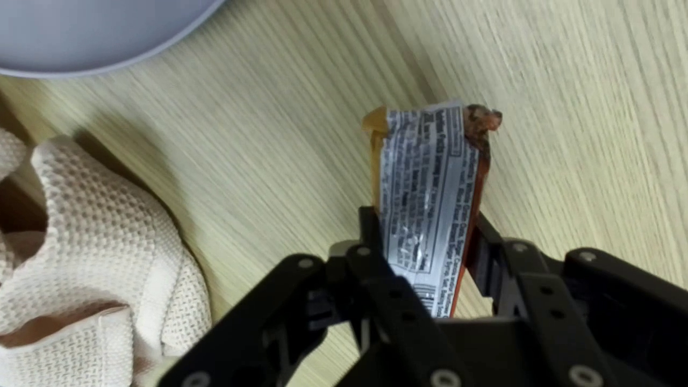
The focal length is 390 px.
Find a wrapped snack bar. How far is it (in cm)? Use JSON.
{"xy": [424, 193], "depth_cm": 14.1}
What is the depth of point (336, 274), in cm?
12.2
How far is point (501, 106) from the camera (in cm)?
19.5
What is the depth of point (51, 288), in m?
0.22
